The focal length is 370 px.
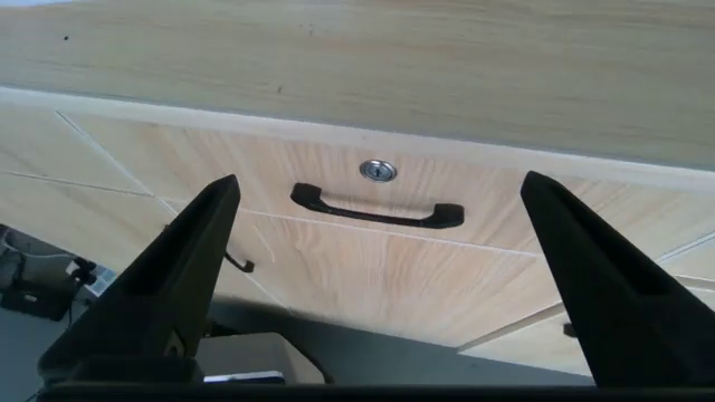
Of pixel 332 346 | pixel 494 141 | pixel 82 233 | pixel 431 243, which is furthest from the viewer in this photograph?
pixel 332 346

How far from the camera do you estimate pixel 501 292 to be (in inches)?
18.46

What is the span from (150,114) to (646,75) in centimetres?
31.8

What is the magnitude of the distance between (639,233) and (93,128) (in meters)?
0.41

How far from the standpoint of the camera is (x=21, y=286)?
41.46 inches

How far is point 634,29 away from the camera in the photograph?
25.2 centimetres

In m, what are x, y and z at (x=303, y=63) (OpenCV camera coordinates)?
(-0.034, -0.088, 0.233)

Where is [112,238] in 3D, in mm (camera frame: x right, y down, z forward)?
(-388, 59, 575)

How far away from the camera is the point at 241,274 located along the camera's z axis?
65.7 cm

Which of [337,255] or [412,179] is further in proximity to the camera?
[337,255]

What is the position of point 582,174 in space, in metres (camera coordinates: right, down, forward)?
(0.135, -0.016, 0.218)

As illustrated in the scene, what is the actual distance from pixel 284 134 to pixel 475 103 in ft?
0.39

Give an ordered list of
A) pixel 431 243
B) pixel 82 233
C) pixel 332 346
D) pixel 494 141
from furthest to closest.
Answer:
pixel 332 346, pixel 82 233, pixel 431 243, pixel 494 141

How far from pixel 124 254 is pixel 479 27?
70.5 centimetres

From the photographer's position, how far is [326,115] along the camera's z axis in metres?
0.22

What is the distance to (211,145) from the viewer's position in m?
0.25

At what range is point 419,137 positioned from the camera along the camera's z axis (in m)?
0.21

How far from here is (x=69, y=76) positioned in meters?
0.23

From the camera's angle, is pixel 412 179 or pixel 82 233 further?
pixel 82 233

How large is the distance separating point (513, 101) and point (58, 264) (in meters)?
1.33

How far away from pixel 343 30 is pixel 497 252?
244 mm

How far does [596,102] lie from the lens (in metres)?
0.22

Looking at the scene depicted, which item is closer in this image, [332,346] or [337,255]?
[337,255]
